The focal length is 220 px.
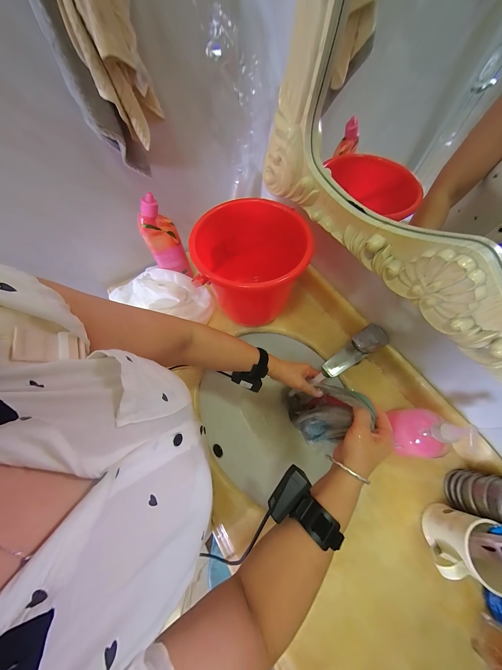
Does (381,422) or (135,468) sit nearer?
(135,468)

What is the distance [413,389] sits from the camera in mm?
443

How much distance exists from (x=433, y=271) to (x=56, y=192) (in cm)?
68.0

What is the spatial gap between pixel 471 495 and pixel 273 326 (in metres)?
0.473

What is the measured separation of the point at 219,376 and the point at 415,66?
1.110 metres

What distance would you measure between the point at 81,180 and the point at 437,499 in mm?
910

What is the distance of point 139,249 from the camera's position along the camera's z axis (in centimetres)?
59.4

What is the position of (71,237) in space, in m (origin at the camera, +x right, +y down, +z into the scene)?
(-0.433, -0.234, 0.519)

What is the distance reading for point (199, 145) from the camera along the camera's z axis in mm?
489

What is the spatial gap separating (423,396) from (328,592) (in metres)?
0.380

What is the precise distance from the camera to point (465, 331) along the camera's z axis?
277 millimetres

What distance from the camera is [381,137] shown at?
0.810 metres

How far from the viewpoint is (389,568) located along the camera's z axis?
14.42 inches

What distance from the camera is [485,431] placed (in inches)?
14.44

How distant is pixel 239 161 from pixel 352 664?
0.929m

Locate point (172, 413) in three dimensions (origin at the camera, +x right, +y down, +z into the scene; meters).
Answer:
(-0.089, 0.090, 0.245)

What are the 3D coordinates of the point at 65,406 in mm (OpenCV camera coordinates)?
(-141, 54, 164)

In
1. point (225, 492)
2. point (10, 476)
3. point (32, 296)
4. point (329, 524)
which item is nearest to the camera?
point (10, 476)

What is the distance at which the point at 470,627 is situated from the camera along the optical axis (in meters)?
0.335

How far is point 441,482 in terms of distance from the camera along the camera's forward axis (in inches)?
16.18

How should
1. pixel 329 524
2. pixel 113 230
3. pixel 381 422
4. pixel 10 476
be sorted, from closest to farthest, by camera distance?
pixel 10 476 < pixel 329 524 < pixel 381 422 < pixel 113 230

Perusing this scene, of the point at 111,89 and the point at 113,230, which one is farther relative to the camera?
the point at 113,230

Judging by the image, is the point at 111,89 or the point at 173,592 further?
the point at 111,89
